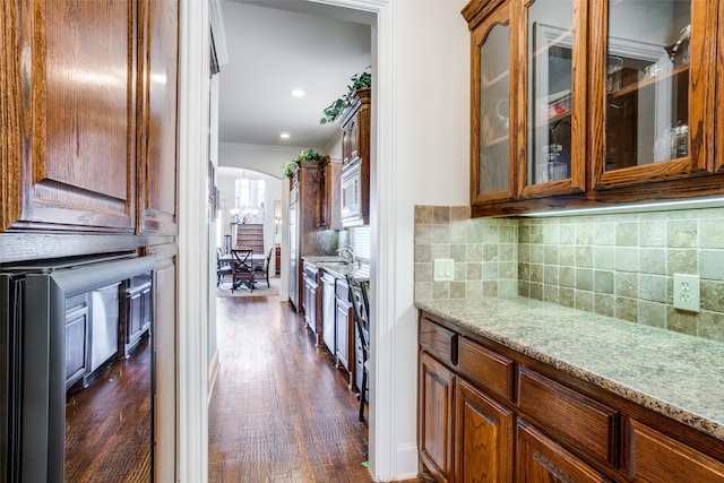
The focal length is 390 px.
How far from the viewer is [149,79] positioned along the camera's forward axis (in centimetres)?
111

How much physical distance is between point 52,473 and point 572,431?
1.11m

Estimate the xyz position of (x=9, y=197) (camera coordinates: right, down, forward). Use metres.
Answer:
(-0.43, -0.05, 0.47)

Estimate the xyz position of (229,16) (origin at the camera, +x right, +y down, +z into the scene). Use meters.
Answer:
(-1.00, -1.69, 2.95)

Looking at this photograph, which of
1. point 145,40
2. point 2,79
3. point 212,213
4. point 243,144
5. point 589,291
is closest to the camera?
point 2,79

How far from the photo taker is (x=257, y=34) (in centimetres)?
323

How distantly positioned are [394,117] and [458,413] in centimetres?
140

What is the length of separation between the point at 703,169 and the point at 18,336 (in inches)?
55.7

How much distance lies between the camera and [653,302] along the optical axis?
144 cm

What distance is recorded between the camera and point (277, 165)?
7.41 metres

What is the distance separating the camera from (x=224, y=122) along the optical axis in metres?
5.69

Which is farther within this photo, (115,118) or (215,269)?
(215,269)

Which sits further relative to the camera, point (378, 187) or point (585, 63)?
point (378, 187)

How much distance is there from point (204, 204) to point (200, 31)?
2.47 feet

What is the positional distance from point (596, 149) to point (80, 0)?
1.41 meters

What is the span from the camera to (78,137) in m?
0.66

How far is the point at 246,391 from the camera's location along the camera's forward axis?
10.3ft

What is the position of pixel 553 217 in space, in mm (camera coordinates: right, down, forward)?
(932, -115, 1902)

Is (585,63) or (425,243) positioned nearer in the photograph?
(585,63)

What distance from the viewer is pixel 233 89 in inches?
176

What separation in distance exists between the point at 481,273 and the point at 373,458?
111 cm

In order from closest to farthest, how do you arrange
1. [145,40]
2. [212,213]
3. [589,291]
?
1. [145,40]
2. [589,291]
3. [212,213]

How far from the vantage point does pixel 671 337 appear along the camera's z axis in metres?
1.29
